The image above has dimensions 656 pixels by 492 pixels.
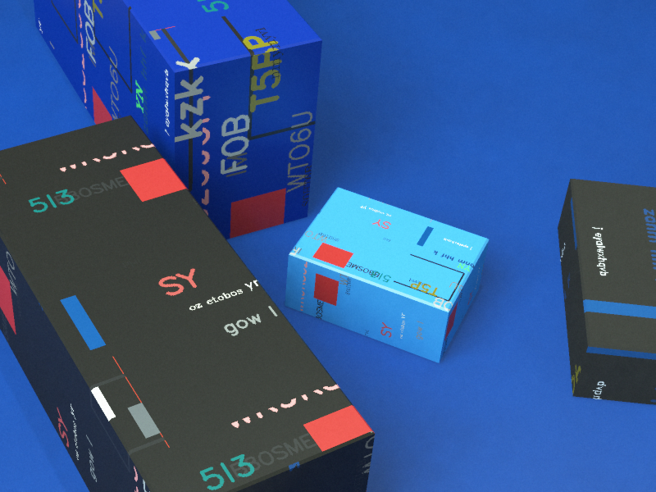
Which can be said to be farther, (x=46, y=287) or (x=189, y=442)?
(x=46, y=287)

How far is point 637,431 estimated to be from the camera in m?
0.474

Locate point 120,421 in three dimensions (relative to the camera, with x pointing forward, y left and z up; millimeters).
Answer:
(382, 61, -51)

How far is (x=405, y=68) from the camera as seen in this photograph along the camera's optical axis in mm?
638

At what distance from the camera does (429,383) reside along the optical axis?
0.484m

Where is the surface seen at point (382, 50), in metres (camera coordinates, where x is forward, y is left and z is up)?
(0.648, -0.027, 0.097)

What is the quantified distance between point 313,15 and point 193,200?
236mm

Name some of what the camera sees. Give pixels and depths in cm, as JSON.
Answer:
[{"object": "box", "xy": [202, 93], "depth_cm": 47.9}]

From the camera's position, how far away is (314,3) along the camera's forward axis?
0.676 m

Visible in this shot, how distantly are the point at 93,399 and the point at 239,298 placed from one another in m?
0.060

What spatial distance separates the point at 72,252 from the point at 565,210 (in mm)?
213

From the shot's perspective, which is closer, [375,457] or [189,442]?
[189,442]

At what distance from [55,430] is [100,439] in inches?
2.39

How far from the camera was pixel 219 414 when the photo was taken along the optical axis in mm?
386

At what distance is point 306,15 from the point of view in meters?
0.667

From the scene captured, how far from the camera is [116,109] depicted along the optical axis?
1.798 feet

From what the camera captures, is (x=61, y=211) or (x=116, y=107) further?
(x=116, y=107)

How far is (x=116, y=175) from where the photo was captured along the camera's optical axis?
46.5 centimetres
